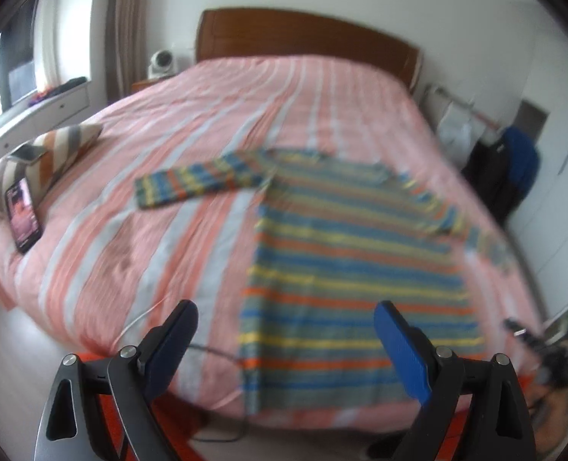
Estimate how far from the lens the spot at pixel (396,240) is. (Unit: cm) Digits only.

37.1

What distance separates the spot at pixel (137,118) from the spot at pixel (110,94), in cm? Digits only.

180.3

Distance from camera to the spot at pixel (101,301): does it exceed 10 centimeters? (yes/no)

yes

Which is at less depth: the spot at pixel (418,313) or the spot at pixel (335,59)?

spot at pixel (418,313)

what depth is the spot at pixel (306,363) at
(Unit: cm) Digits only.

22.2

